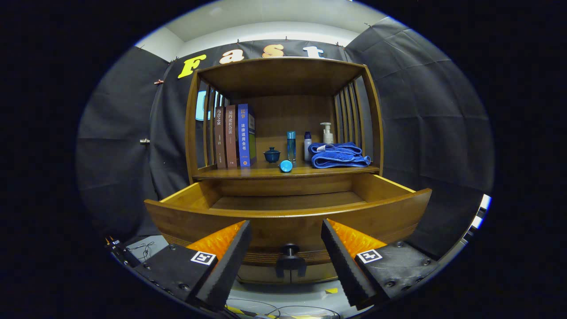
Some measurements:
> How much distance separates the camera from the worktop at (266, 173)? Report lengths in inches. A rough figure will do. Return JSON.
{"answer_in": 15}
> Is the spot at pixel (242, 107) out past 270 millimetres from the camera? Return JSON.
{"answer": true}
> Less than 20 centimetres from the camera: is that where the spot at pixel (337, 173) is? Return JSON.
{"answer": false}
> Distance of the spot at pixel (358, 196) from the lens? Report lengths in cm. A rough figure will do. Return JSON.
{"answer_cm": 42}
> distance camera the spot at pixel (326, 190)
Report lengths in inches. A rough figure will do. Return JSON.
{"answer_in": 19}
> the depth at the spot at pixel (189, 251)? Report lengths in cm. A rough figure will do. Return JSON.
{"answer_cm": 6}
